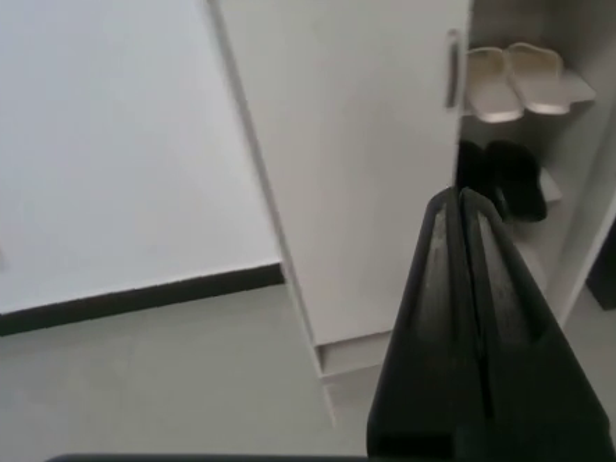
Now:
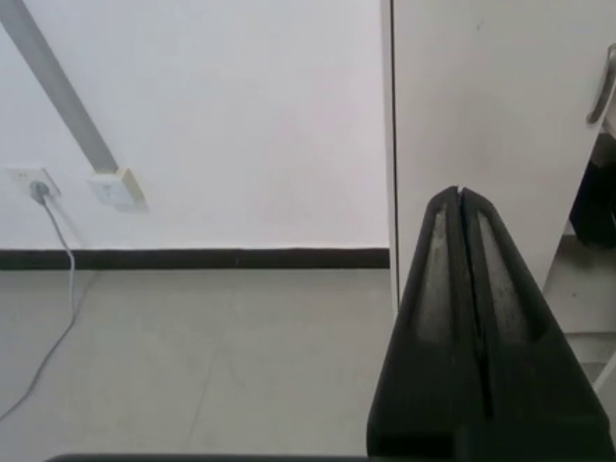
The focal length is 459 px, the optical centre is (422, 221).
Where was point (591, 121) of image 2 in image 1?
[449, 106]
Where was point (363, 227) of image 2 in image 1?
[262, 243]
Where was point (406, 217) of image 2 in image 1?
[294, 228]
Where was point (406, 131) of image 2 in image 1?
[265, 141]
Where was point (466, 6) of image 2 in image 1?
[294, 6]
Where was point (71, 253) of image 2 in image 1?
out of view
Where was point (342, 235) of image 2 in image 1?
[242, 256]
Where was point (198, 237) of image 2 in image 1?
[78, 285]
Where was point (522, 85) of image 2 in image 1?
[373, 79]
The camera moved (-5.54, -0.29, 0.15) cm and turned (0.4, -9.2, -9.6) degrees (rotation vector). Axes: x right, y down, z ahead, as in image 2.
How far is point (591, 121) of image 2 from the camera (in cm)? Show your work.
In image 1: (449, 106)
Lens distortion: small
Without the rotation = (449, 106) rotated by (-0.4, 9.2, 9.6) degrees = (543, 119)
Disparity in x = 543 - 591 = -48 px
Pixels from centre = 543 - 422 = 121 px
Depth = (focal length × move right - pixels from centre × move ahead) / disparity = (459 × (-5.54) - 121 × 0.15) / (-48) = (-2542.86 - 18.15) / (-48) = -2561.01 / (-48) = 53.4 cm
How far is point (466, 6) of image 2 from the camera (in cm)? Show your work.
In image 1: (294, 6)
Lens distortion: small
Without the rotation = (294, 6) rotated by (-0.4, 9.2, 9.6) degrees = (406, 3)
Disparity in x = 406 - 466 = -60 px
Pixels from centre = 406 - 422 = -16 px
Depth = (focal length × move right - pixels from centre × move ahead) / disparity = (459 × (-5.54) - (-16) × 0.15) / (-60) = (-2542.86 - (-2.4)) / (-60) = -2540.46 / (-60) = 42.3 cm
